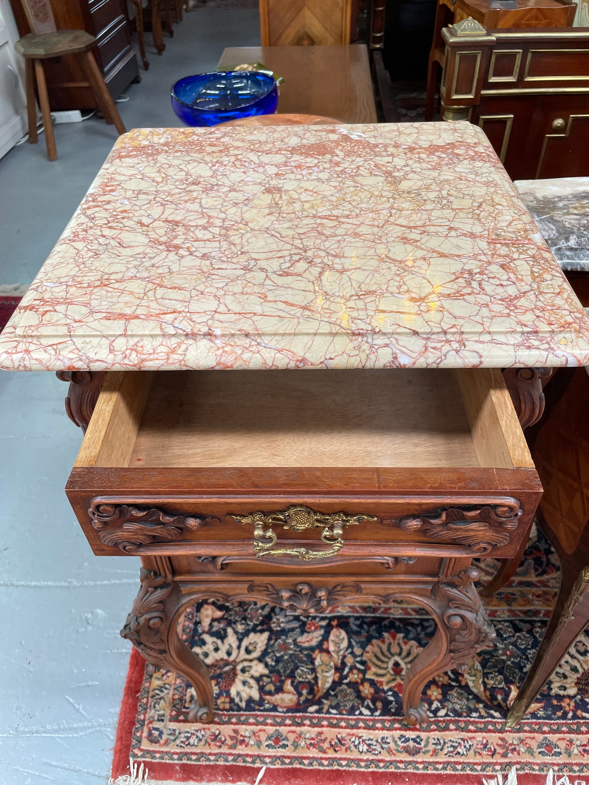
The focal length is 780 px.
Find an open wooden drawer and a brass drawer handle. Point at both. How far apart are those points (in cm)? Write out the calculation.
Open wooden drawer: at (305, 467), depth ≈ 58.8 cm
Brass drawer handle: at (299, 524), depth ≈ 58.9 cm
Difference across the image ≈ 4.4 cm
Depth difference = 58.9 - 58.8 = 0.1 cm
Total distance = sqrt(difference across the image^2 + depth difference^2) = sqrt(4.4^2 + 0.1^2) = 4.4 cm
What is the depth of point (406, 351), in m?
0.556
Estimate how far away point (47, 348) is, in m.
0.563
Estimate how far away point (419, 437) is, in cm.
68.7
